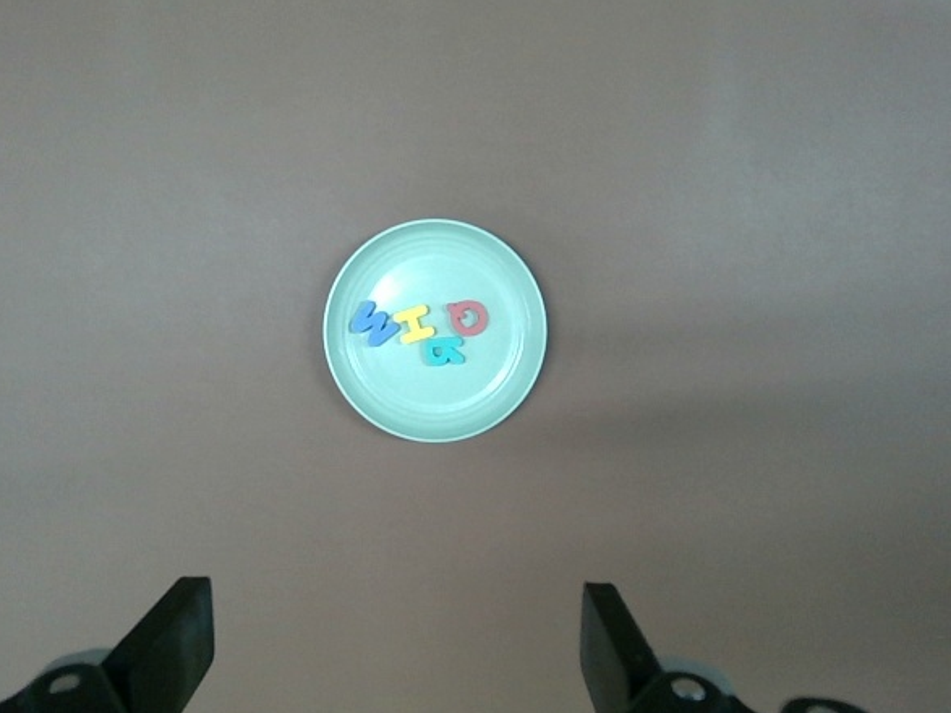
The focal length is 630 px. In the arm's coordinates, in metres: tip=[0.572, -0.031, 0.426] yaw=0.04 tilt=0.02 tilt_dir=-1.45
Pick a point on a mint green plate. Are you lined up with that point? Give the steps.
Mint green plate: pixel (438, 376)
Spot straight below the gripper: (426, 395)
Offset right in the picture ≈ 0.012 m
Offset up in the picture ≈ 0.018 m
Picture right, in the arm's axes = (cos(yaw), sin(yaw)) = (cos(0.04), sin(0.04)) = (0.999, 0.040)
Picture up, in the arm's axes = (-sin(yaw), cos(yaw)) = (-0.040, 0.999)
Move = offset right × picture right + offset up × picture up = 0.012 × (0.999, 0.040) + 0.018 × (-0.040, 0.999) = (0.011, 0.018) m
New position = tip + move = (0.572, -0.031) + (0.011, 0.018) = (0.583, -0.013) m
Distance to move = √(0.011² + 0.018²) = 0.021 m
Lined up (within 0.02 m)? 0.021 ≥ 0.02, so no
